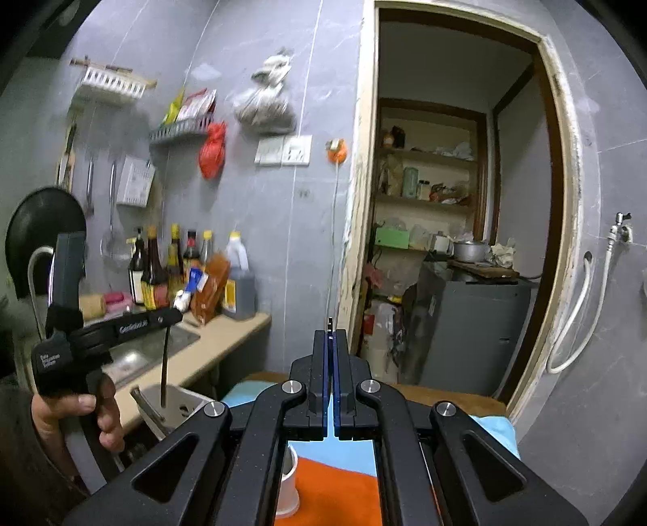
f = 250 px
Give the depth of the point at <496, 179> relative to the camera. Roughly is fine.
I'd estimate 139 centimeters.
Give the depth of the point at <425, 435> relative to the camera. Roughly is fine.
I'd estimate 6 centimeters.
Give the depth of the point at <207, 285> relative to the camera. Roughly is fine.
I'd estimate 66 centimeters.
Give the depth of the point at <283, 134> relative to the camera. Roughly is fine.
I'd estimate 65 centimeters.
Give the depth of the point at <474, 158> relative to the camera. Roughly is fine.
I'd estimate 155 centimeters.
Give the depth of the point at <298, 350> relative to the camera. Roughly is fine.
I'd estimate 78 centimeters.
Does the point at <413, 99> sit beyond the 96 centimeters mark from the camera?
Yes
